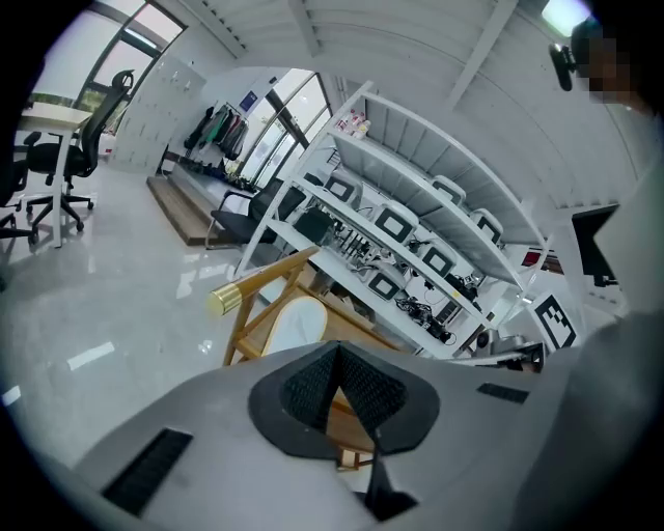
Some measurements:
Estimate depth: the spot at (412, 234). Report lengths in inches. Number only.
39.4
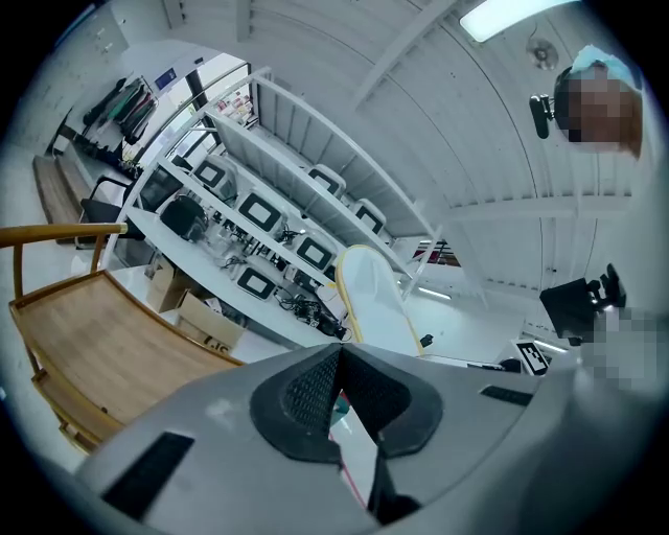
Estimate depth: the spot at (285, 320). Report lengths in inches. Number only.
41.3
